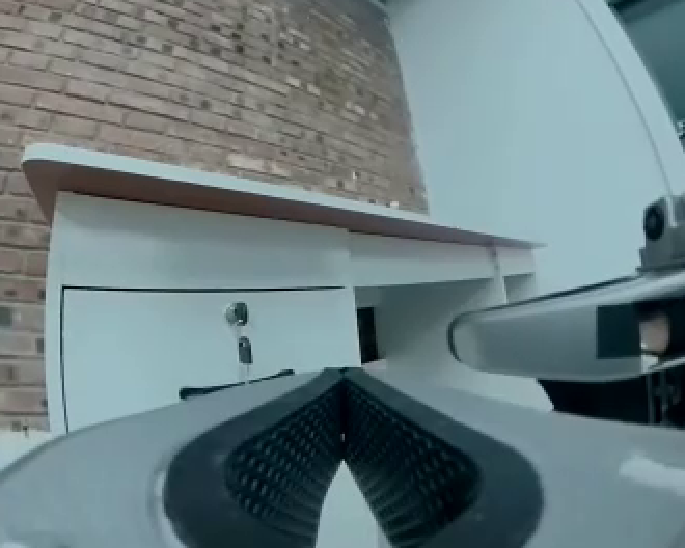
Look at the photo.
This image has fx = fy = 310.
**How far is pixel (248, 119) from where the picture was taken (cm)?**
Approx. 93 centimeters.

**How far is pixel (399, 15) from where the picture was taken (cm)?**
Approx. 162 centimeters.

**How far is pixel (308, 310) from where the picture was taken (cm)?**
Approx. 36 centimeters.

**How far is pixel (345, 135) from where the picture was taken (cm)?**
Approx. 124 centimeters.

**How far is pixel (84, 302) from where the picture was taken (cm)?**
Approx. 21 centimeters.

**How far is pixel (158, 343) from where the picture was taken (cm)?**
Approx. 25 centimeters.

